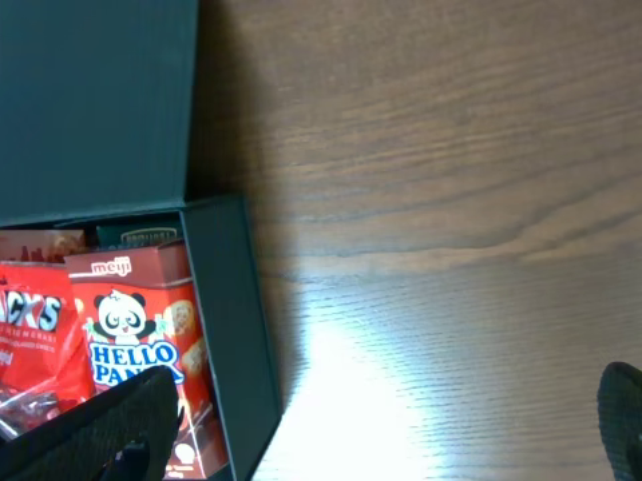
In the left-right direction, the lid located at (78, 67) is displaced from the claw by 0.185 meters to the left.
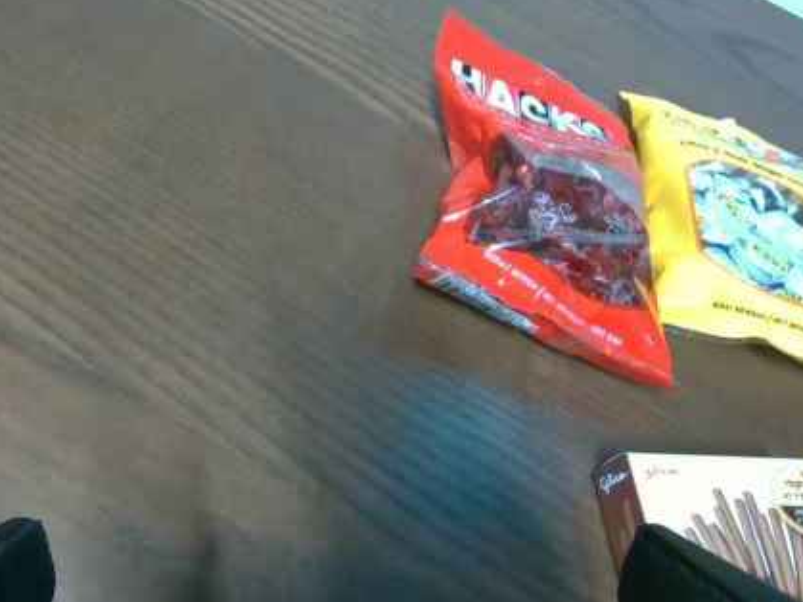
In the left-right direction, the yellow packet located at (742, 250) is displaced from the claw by 0.178 meters to the right.
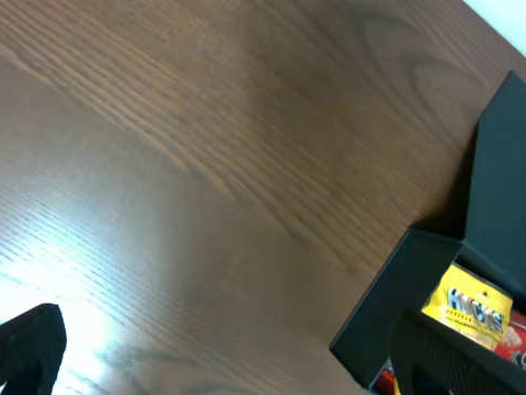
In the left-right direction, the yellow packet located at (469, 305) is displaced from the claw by 0.255 meters to the right.
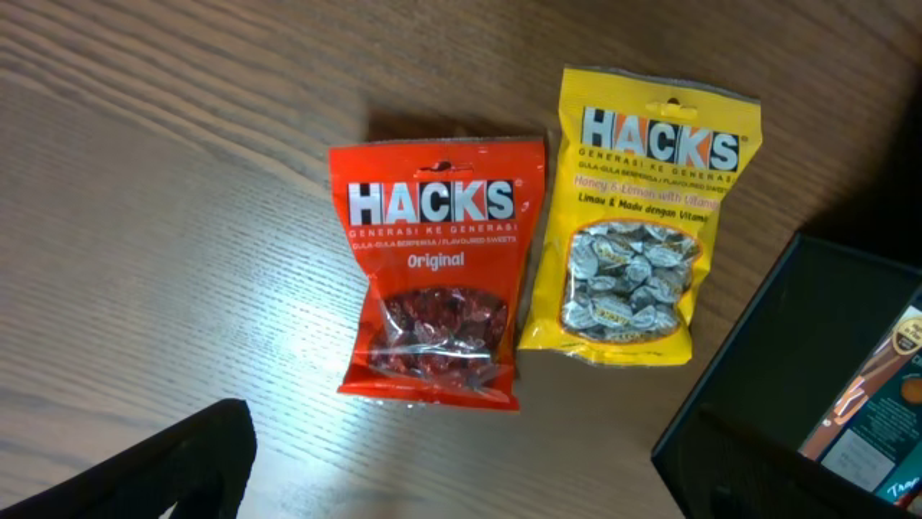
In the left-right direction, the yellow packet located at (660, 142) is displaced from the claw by 0.107 meters to the right.
